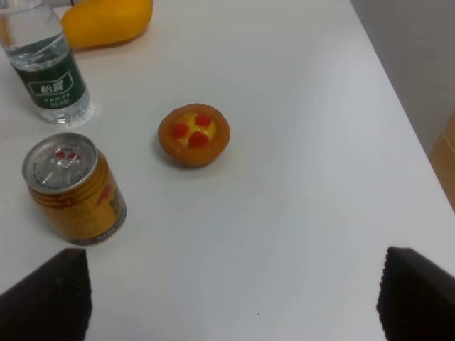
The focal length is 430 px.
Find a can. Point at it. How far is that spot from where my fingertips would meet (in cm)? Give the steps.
Where the fingertips would meet: at (242, 283), depth ≈ 12.0 cm
Can: at (68, 177), depth ≈ 34.0 cm
Ahead = object depth − fingertip depth = 34.0 − 12.0 = 22.0 cm
Right of the fingertips ≈ -12.9 cm
Down from the fingertips ≈ -2.7 cm
Total distance = √(ahead² + right² + down²) = √(22.0² + (-12.9)² + (-2.7)²) = 25.6 cm
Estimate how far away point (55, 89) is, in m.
0.445
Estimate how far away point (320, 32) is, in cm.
57.4
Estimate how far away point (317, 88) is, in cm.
51.0
